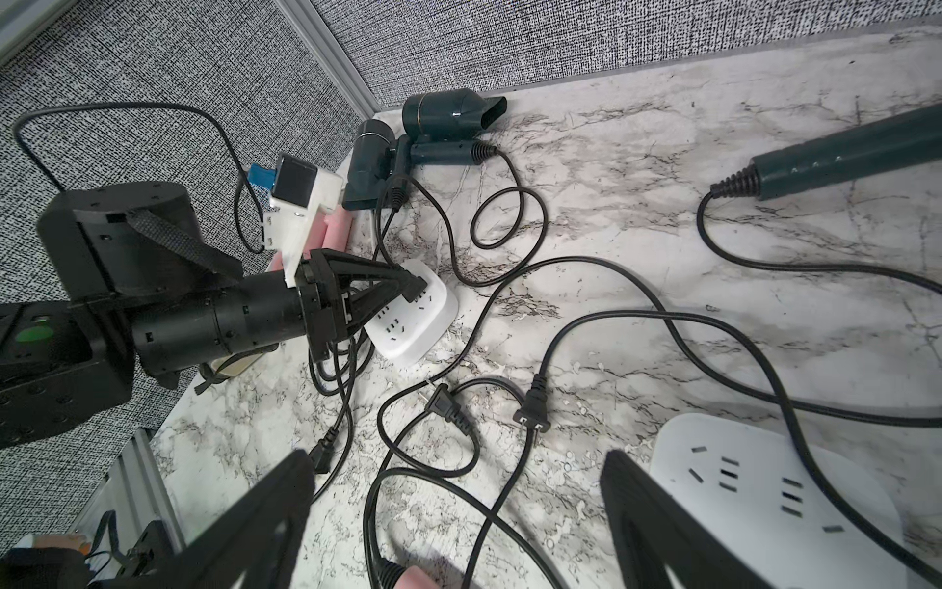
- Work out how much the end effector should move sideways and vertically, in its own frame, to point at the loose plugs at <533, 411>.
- right: 0.057 metres; down: 0.111 metres
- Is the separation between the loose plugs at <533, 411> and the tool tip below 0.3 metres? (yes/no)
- yes
